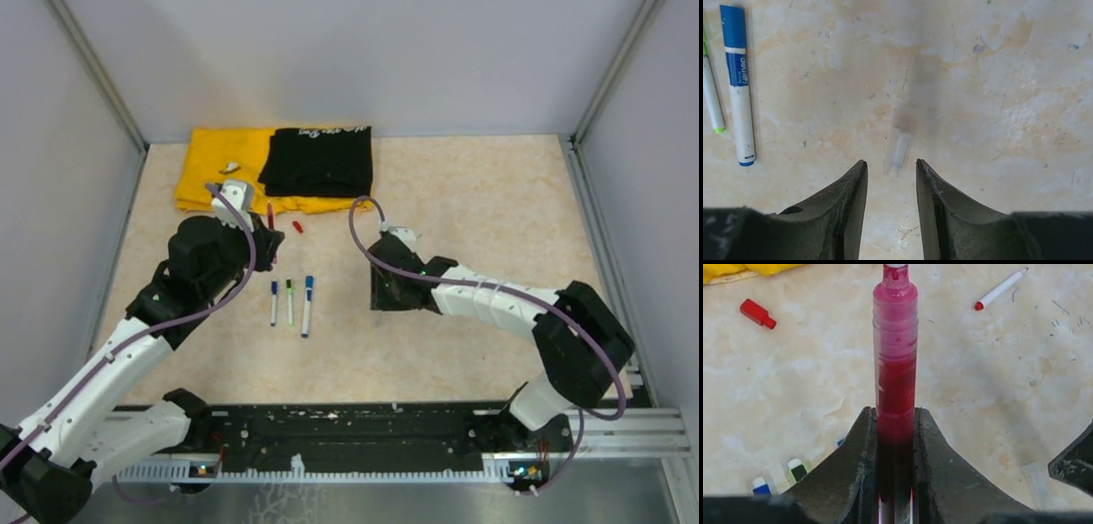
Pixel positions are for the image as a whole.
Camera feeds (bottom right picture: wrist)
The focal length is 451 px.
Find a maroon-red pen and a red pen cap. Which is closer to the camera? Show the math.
Maroon-red pen: at (895, 352), depth ≈ 9.9 cm
Red pen cap: at (757, 313), depth ≈ 40.6 cm
Compare the depths: 9.9 < 40.6
Closer: maroon-red pen
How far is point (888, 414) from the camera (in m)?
0.111
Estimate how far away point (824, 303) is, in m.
0.436
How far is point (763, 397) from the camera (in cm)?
39.0
